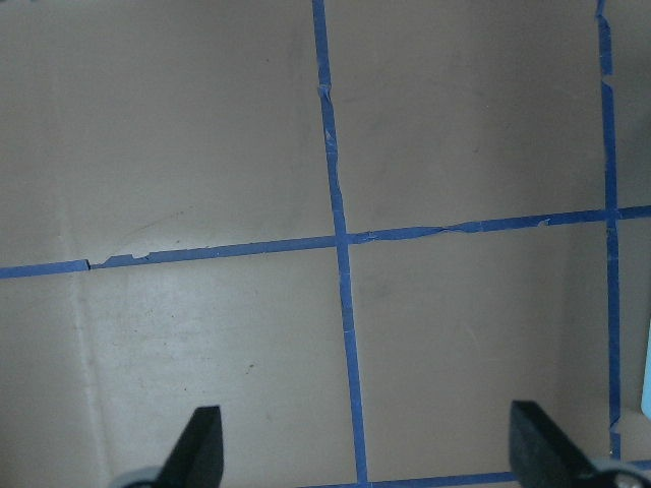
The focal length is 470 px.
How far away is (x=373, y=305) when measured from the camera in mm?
428

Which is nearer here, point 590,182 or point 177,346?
point 590,182

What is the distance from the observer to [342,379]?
0.438m

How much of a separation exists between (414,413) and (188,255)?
10.05 inches

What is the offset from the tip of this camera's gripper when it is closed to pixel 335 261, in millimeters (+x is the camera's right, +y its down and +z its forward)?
(-8, -41, 264)

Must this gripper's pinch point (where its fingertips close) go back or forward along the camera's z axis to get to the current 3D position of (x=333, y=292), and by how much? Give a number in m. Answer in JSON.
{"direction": "forward", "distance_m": 0.268}

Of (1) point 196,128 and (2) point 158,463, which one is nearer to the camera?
(1) point 196,128

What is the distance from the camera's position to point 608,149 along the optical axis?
1.328ft

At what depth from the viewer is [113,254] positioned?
42.8 centimetres

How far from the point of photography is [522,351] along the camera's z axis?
430mm

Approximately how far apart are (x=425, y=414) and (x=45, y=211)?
0.396 metres

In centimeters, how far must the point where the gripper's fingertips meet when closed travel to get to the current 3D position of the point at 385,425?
30.8

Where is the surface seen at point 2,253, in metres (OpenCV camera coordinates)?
(-0.303, 0.012, 0.430)

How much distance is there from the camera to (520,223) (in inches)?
16.34

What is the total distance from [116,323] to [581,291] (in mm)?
425

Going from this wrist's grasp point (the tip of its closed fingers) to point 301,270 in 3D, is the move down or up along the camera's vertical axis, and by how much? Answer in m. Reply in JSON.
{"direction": "up", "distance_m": 0.033}

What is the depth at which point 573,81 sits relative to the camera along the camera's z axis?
39.8 centimetres

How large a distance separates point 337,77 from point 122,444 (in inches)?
15.67

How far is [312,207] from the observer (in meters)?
0.418

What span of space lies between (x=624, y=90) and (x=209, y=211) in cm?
37.3

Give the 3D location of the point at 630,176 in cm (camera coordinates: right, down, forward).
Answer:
(25.9, -5.6, 40.7)

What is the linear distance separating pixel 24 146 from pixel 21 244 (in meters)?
0.089

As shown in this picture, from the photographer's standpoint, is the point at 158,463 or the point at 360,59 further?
the point at 158,463

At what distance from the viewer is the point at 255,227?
42.1 centimetres

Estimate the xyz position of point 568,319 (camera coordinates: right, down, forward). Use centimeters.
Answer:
(21.4, 7.2, 42.5)
